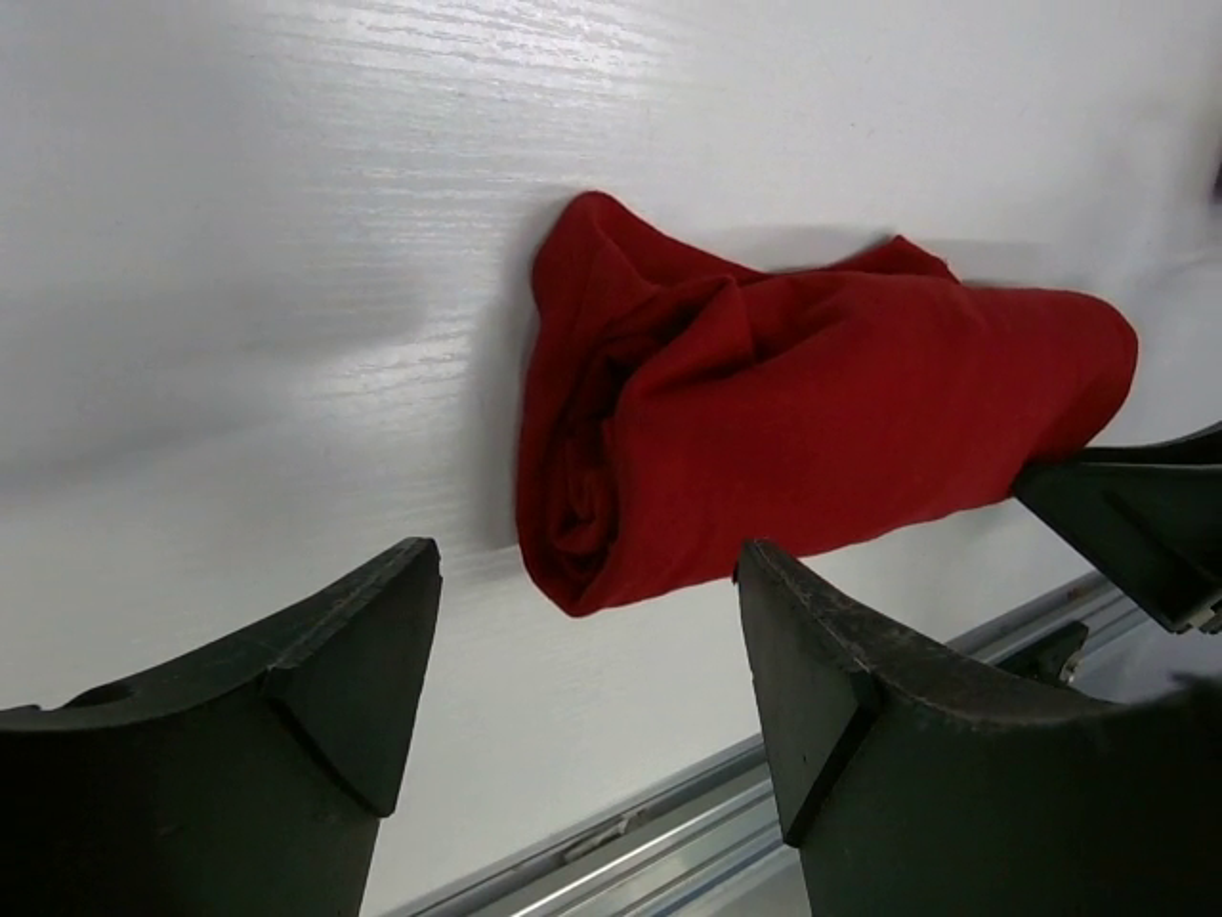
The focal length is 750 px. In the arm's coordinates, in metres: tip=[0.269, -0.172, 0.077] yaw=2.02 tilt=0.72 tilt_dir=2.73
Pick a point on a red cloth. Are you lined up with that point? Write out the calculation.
Red cloth: pixel (715, 402)
Going straight down, the gripper lands at: (449, 437)
Error right in the image ≈ 0.055 m
Error up in the image ≈ 0.011 m
Image right, in the arm's axes = (cos(yaw), sin(yaw)) = (cos(2.02), sin(2.02)) = (-0.434, 0.901)
Image up, in the arm's axes = (-sin(yaw), cos(yaw)) = (-0.901, -0.434)
Move = error right · image right + error up · image up = 0.055 · (-0.434, 0.901) + 0.011 · (-0.901, -0.434) = (-0.034, 0.045) m
New position = tip + move = (0.269, -0.172) + (-0.034, 0.045) = (0.235, -0.127) m
Length of the move = √((-0.034)² + 0.045²) = 0.056 m
Lined up (within 0.02 m)? 0.056 ≥ 0.02, so no
